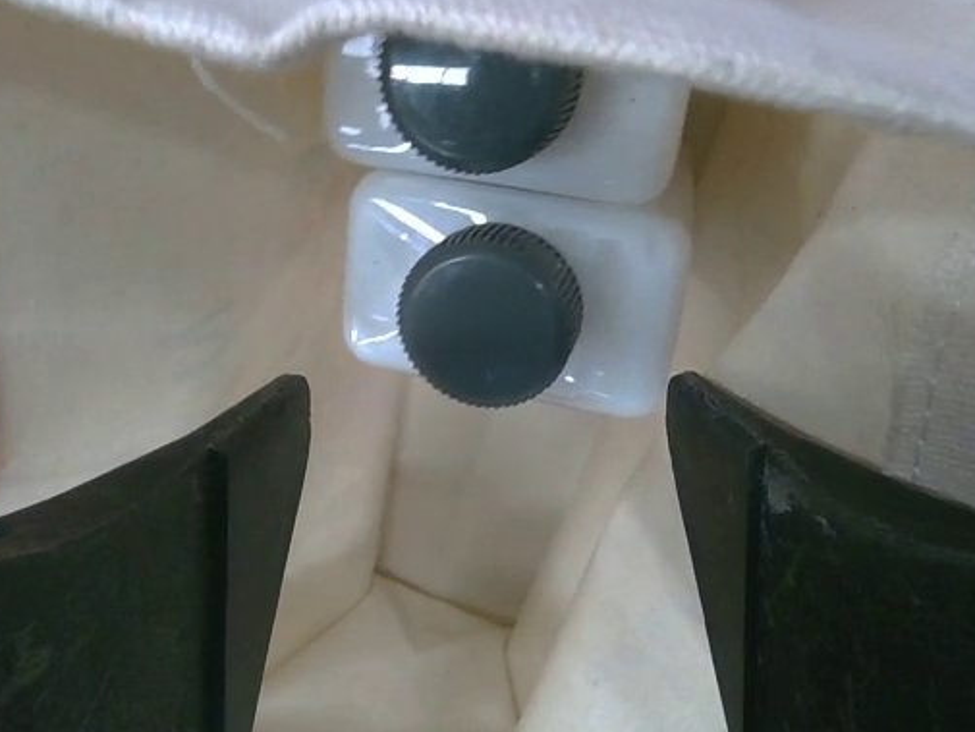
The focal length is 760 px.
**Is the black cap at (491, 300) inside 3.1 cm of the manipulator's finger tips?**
Yes

